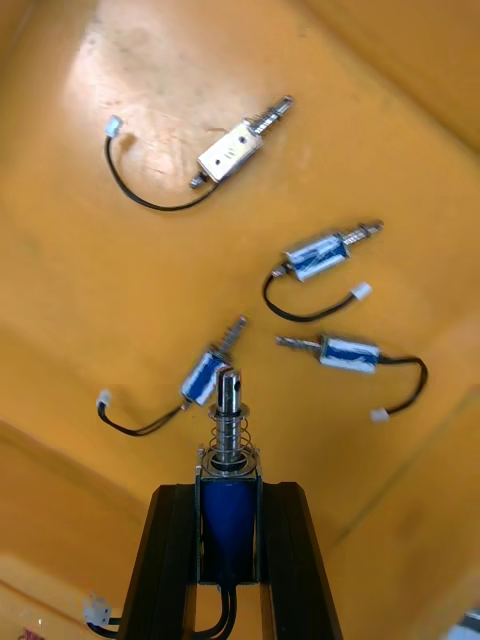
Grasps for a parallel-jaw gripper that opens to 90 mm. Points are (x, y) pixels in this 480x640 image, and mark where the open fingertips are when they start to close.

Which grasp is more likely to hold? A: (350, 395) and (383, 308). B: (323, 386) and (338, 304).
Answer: A

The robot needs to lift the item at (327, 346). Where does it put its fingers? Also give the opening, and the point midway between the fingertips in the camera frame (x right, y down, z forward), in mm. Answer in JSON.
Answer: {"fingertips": [[316, 378], [376, 323]], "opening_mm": 44, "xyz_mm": [63, 23, 215]}

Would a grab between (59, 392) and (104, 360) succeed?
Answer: No

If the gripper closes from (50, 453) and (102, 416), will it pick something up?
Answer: No

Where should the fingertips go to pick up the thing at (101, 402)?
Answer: [[103, 433], [144, 399]]

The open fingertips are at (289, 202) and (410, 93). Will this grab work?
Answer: No

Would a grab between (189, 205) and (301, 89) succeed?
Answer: Yes

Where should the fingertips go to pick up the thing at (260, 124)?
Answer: [[217, 113], [266, 174]]

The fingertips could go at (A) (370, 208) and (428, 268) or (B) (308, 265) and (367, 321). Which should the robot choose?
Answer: B

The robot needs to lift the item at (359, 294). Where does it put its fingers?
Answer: [[309, 286], [344, 323]]

